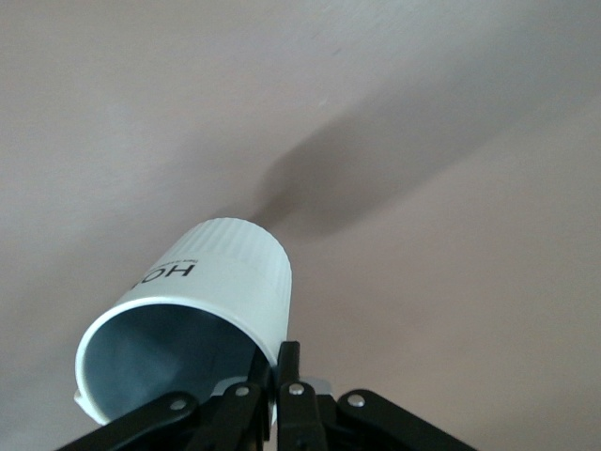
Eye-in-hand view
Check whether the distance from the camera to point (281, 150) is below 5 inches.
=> nope
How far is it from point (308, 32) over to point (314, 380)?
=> 10.3 inches
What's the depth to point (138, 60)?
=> 10.2 inches
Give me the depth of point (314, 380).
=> 11.6 inches
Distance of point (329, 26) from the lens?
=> 9.8 inches
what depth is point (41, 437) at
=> 15.6 inches
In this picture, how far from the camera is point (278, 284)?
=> 7.3 inches
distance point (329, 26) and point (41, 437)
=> 19.8 inches
